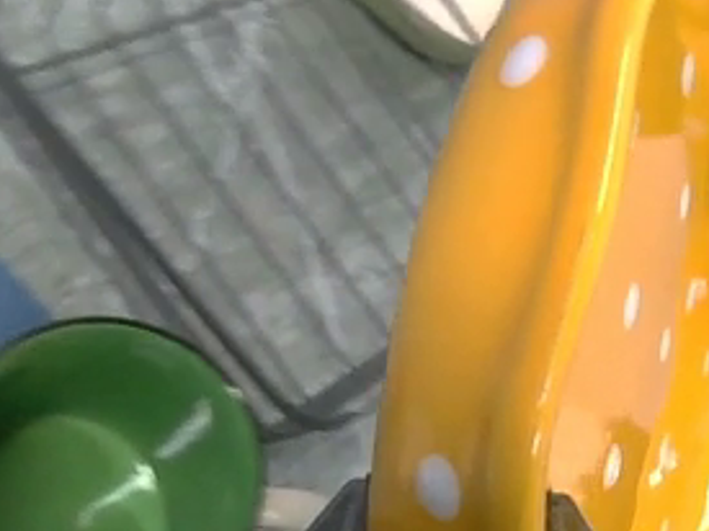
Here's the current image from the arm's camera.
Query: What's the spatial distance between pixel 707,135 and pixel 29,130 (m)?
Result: 0.364 m
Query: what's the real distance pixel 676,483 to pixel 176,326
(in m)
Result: 0.306 m
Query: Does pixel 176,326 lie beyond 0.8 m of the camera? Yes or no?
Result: no
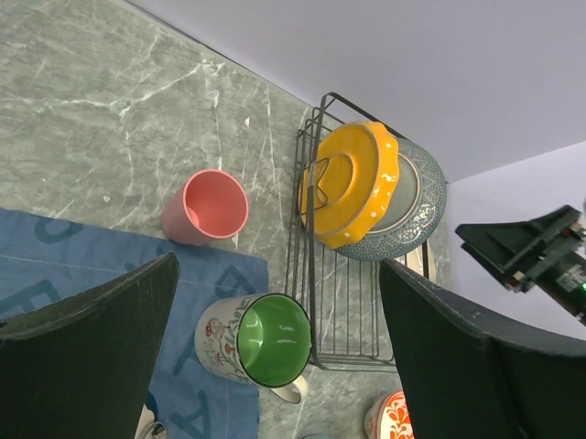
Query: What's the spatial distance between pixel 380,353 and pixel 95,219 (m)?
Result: 0.522 m
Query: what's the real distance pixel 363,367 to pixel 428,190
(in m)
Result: 0.332 m
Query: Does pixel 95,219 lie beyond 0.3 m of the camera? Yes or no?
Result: yes
